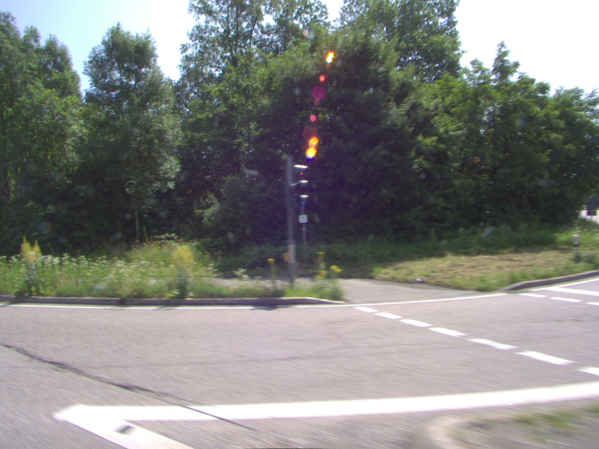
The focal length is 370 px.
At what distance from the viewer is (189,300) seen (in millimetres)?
8043

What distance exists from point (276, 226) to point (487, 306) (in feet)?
35.2

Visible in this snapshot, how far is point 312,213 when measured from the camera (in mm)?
17569

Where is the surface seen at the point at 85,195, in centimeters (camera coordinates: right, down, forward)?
(-1026, -133, 1725)

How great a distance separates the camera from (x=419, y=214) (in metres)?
17.4

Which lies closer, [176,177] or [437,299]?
[437,299]

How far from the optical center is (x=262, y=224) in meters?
16.4

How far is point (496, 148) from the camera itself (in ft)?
69.6

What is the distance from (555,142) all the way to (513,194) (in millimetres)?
3969

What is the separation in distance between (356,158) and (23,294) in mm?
13040

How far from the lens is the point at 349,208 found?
17.2 m

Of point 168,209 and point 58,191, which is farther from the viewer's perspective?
point 168,209

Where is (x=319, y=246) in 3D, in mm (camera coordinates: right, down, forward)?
(888, 929, 16477)

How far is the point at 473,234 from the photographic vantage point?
60.5 feet

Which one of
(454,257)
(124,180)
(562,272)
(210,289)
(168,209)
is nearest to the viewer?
(210,289)

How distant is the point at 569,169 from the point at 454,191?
1058 centimetres

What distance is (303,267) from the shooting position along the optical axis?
1404 cm

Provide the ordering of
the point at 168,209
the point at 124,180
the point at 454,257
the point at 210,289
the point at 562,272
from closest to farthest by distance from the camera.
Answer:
the point at 210,289
the point at 562,272
the point at 454,257
the point at 124,180
the point at 168,209

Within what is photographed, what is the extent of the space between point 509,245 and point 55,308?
1796 cm

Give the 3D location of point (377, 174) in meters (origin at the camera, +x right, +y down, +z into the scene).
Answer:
(3.54, -2.16, 16.94)

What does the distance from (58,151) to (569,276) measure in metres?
24.6

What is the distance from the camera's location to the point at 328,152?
17.0m

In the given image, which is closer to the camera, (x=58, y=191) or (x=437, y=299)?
(x=437, y=299)
